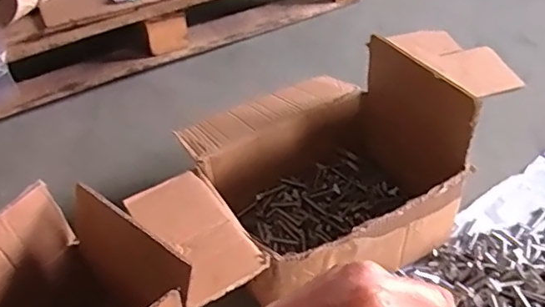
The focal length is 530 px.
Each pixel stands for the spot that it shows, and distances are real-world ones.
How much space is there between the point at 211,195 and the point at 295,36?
703 millimetres

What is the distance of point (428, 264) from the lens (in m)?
0.869

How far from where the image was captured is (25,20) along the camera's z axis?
1093 mm

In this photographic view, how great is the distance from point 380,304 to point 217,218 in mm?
557

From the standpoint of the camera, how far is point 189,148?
88.1cm

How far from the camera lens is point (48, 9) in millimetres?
1126

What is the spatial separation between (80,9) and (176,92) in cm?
29.1

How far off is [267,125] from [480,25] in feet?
2.703

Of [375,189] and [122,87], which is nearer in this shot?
[375,189]

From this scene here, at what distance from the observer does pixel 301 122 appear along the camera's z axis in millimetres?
904

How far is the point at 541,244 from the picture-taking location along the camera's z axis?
0.883 m

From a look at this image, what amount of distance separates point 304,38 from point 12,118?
719 mm

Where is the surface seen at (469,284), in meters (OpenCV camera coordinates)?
(0.289, 0.191, 0.799)

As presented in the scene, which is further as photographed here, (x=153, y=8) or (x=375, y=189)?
(x=153, y=8)

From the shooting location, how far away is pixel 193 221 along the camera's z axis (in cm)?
74.6

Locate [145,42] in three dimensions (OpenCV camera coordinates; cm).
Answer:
(-29.7, -26.2, 122.6)

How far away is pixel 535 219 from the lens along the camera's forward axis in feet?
3.070

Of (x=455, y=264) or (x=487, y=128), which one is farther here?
(x=487, y=128)

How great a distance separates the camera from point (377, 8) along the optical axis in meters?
1.431

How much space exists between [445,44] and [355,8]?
260mm

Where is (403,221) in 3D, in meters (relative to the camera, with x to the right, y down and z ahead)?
(0.182, 0.094, 0.752)

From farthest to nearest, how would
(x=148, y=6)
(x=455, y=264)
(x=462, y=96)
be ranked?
(x=148, y=6) > (x=455, y=264) > (x=462, y=96)

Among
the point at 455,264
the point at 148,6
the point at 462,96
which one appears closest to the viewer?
the point at 462,96
